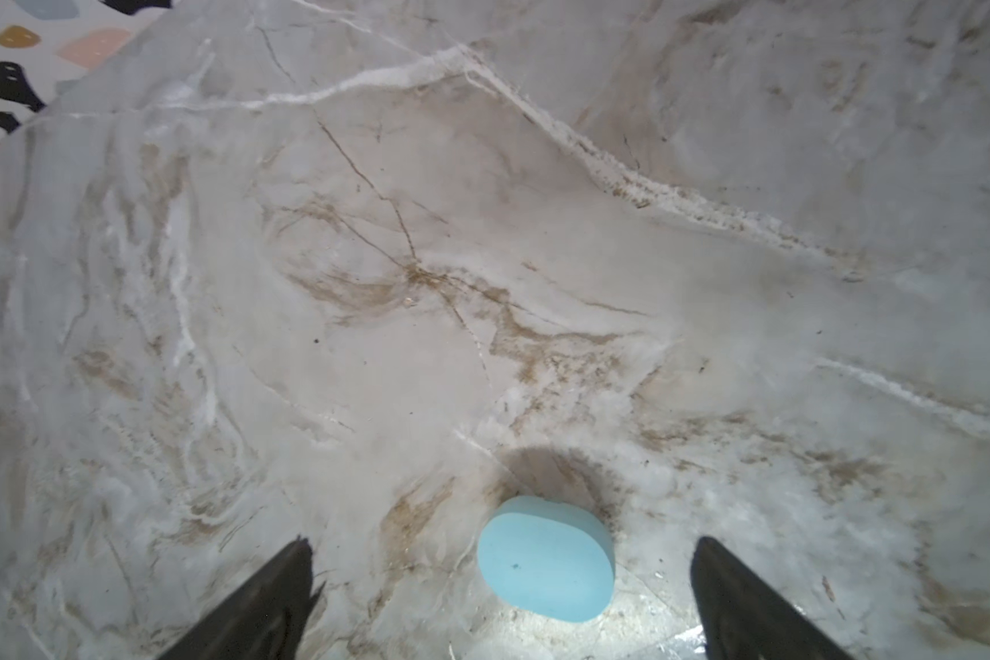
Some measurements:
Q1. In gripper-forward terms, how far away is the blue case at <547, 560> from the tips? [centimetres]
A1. 4.5

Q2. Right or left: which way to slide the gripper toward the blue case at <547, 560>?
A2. right

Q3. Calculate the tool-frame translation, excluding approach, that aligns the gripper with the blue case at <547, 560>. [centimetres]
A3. 1.8 to the right, then 6.2 down

